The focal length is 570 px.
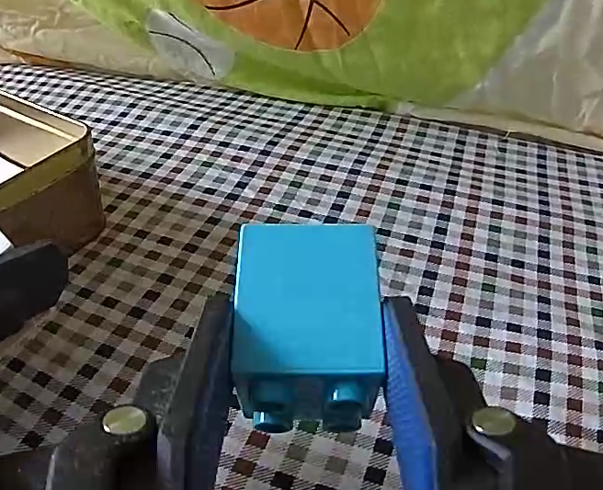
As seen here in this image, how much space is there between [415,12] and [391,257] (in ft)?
0.514

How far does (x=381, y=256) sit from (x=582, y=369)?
4.24 inches

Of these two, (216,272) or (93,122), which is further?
(93,122)

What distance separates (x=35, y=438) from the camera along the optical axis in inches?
6.87

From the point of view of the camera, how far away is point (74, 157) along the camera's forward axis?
238 millimetres

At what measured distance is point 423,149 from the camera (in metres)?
0.355

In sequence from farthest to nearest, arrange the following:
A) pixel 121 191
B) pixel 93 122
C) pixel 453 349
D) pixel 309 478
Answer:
pixel 93 122
pixel 121 191
pixel 453 349
pixel 309 478

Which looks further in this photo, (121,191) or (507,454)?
(121,191)

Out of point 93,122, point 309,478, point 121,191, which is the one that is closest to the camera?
point 309,478

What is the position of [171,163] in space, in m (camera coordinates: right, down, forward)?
(-0.077, -0.047, 0.327)

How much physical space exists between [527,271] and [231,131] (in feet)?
0.662

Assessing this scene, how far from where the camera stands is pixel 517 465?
70 millimetres

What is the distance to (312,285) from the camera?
0.120 metres

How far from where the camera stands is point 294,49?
353 millimetres

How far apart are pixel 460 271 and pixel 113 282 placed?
0.159m

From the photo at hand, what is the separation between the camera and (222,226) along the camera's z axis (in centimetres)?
28.0

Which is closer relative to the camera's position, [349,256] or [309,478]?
[349,256]

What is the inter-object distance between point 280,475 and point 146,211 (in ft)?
0.535

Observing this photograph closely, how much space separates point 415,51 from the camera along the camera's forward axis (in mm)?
333

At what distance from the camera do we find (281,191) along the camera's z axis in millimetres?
308

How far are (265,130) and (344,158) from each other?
0.060m

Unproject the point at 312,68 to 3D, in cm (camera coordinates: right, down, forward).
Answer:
(0.8, -11.7, 36.4)

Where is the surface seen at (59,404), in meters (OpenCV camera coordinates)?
(-0.087, 0.060, 0.187)
